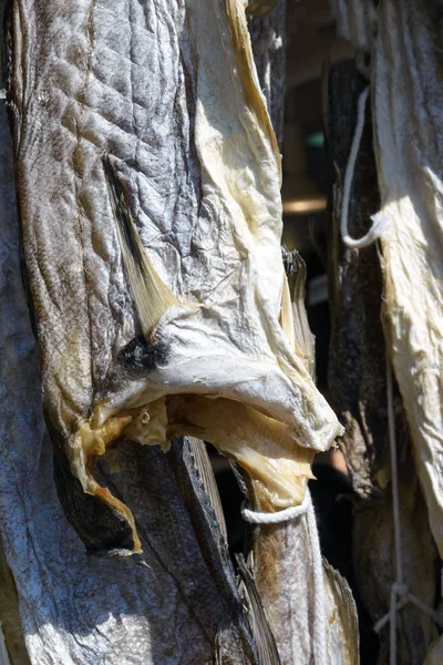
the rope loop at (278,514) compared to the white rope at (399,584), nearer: The rope loop
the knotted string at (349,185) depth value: 68 cm
